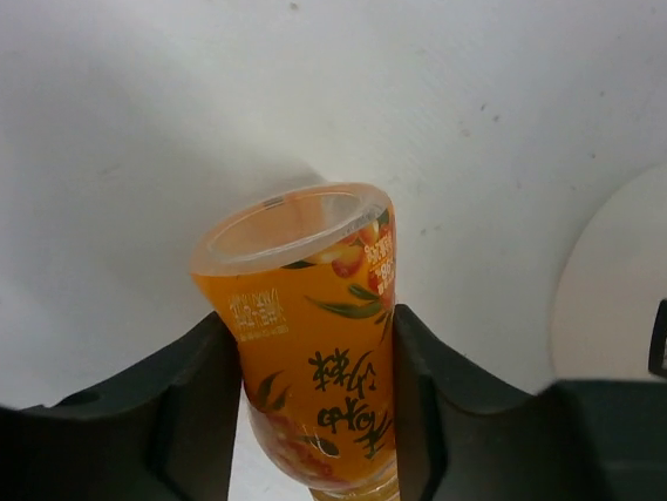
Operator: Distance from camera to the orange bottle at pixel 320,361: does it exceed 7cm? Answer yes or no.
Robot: yes
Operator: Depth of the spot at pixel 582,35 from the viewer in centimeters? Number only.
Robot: 21.4
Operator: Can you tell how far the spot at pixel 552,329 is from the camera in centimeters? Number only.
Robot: 20.9
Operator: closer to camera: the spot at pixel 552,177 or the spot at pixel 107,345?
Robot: spot at pixel 107,345
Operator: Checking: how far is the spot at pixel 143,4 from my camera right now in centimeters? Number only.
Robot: 17.0
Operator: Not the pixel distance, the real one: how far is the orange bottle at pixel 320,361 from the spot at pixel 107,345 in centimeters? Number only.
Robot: 10.4
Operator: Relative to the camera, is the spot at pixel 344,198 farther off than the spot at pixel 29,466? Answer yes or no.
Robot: yes
